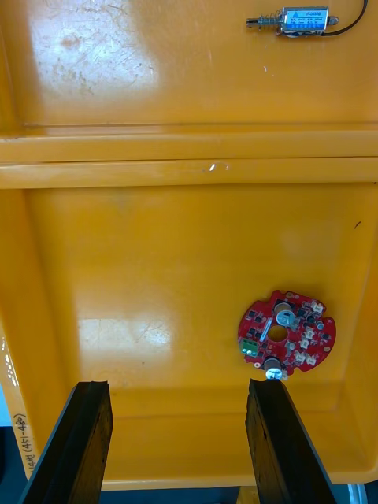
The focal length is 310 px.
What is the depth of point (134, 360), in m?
0.32
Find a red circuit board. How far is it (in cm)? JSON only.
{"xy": [310, 339], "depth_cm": 29.2}
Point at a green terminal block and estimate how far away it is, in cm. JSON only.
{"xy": [247, 347], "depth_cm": 29.9}
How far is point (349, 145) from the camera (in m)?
0.18
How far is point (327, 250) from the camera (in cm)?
27.6
